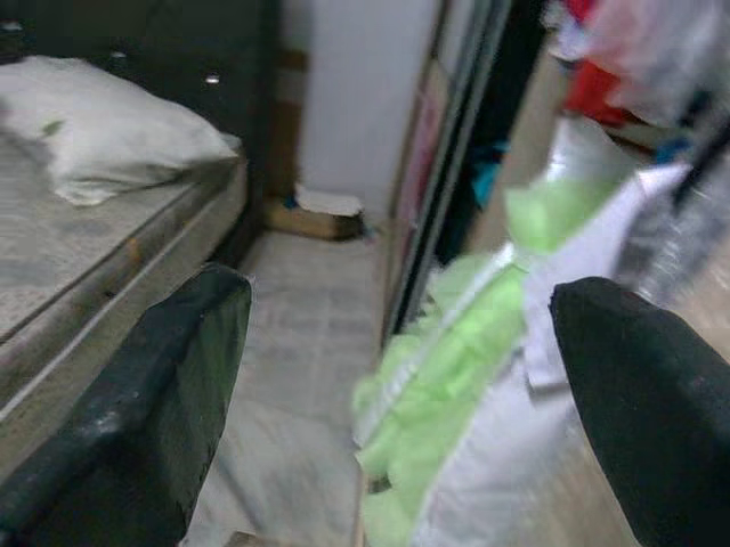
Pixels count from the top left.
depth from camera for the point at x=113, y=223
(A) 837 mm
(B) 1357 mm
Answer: A
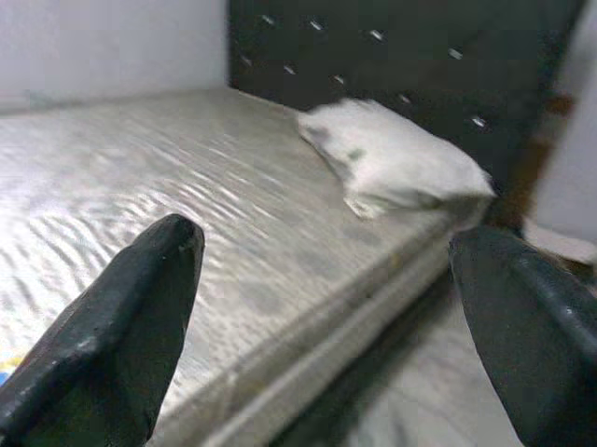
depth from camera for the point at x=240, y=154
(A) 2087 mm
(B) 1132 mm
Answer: B
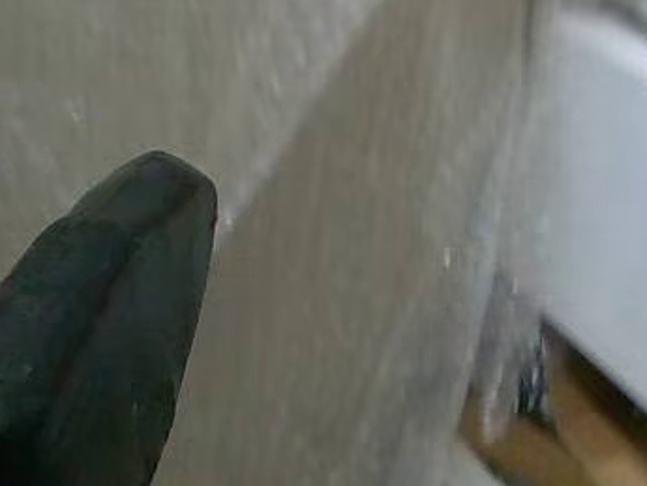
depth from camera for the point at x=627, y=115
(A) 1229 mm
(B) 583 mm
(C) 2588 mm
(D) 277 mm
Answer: D
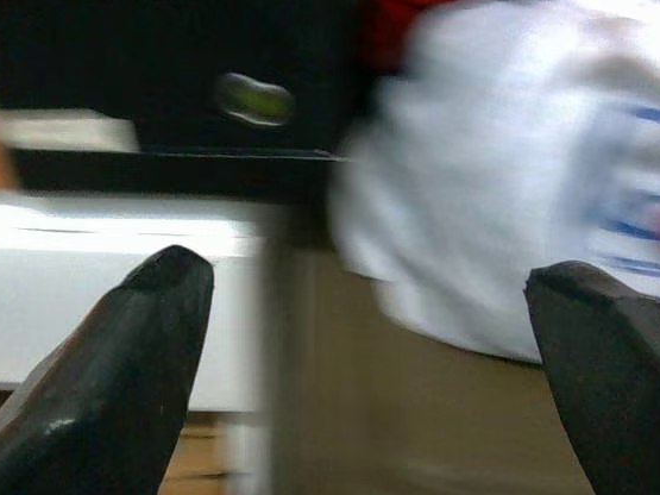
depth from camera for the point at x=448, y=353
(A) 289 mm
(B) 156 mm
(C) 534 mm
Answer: A
